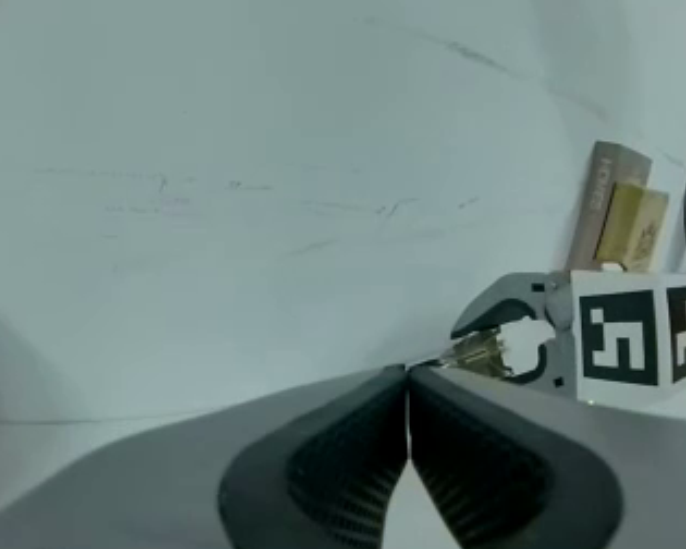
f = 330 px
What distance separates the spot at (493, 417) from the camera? Its depth is about 7.2 centimetres.
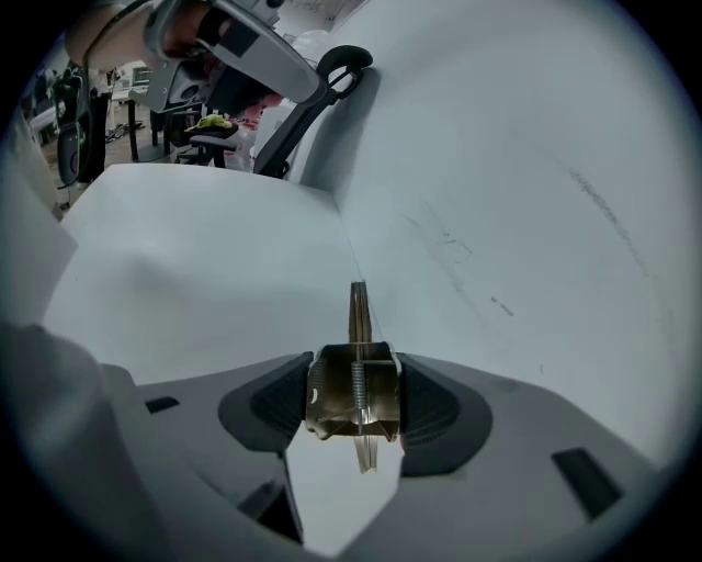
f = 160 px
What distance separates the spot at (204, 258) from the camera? Its depth is about 20.8 centimetres.
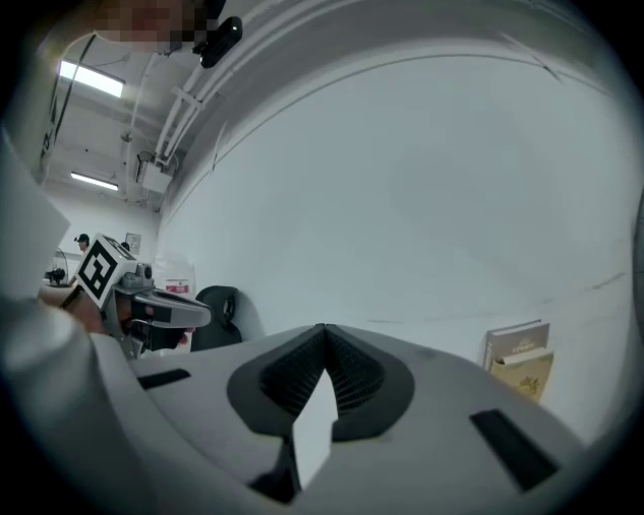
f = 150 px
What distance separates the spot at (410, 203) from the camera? Its depth is about 35.9 centimetres.
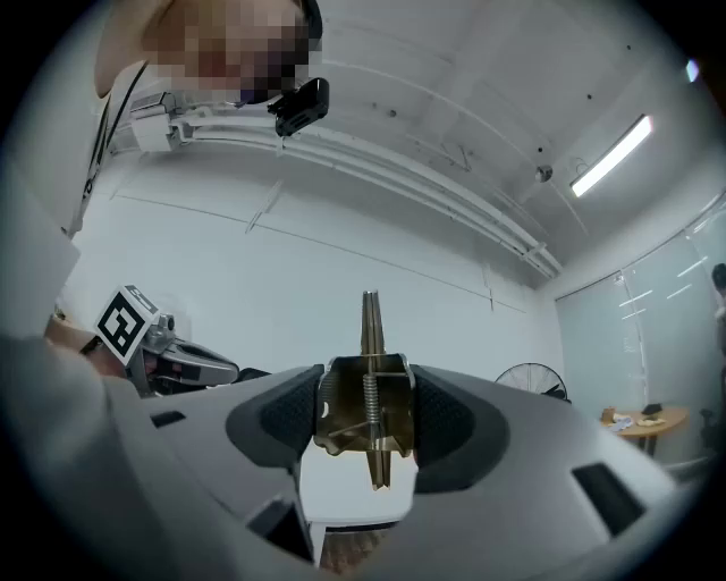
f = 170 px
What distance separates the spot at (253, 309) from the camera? Its depth is about 102.5 centimetres.
